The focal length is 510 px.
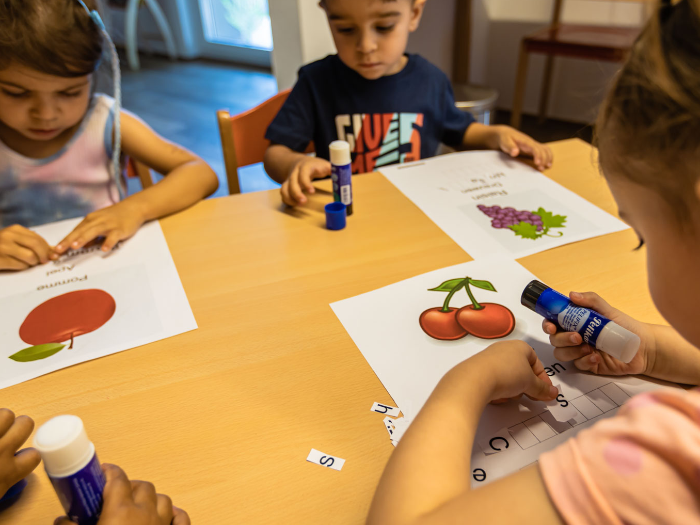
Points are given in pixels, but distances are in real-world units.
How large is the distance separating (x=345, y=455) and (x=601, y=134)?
323mm

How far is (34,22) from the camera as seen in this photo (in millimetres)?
795

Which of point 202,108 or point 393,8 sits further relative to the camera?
point 202,108

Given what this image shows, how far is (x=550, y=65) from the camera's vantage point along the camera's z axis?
2.84m

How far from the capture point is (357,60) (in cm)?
107

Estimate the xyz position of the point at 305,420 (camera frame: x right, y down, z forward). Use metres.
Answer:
(-0.04, 0.14, 0.46)

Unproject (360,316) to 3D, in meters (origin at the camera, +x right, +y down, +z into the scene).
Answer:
(0.01, 0.06, 0.58)

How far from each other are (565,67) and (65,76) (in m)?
2.86

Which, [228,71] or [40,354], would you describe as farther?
[228,71]

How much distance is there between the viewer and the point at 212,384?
20.0 inches

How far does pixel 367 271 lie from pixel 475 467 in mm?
312

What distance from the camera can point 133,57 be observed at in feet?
14.3

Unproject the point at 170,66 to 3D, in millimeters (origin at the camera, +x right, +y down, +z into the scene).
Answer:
(-1489, -1647, 4361)

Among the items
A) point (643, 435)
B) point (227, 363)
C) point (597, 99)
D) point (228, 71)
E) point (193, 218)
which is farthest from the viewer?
point (228, 71)

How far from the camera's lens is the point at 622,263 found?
0.65 metres

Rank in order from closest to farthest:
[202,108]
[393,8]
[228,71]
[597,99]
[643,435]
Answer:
[643,435] < [597,99] < [393,8] < [202,108] < [228,71]

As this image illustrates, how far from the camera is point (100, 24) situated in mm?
864

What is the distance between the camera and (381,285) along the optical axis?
0.64 m

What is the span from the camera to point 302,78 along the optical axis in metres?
1.17

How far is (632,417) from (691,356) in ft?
0.86

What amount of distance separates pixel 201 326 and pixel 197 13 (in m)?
4.51

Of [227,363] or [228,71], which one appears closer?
[227,363]

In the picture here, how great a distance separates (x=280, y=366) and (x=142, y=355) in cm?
14
